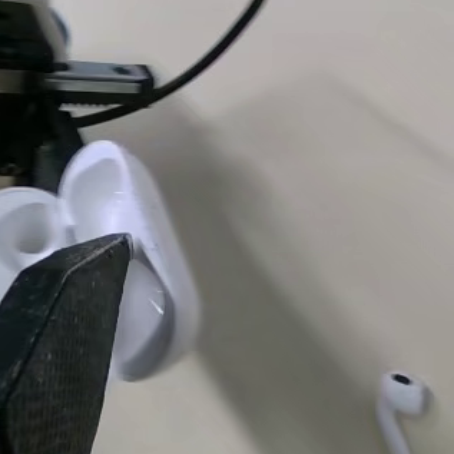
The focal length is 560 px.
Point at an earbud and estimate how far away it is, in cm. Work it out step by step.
Location: (404, 394)
Opposite edges: (388, 449), (409, 376)
Size in pixels = √((409 − 388)² + (449 − 376)²) = 76 px
True size ≈ 2.5 cm
Depth = focal length × true size ÷ size in pixels = 560 × 2.5 ÷ 76 = 18.4 cm
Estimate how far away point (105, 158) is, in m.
0.123
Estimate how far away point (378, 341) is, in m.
0.207
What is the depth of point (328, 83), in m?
0.288
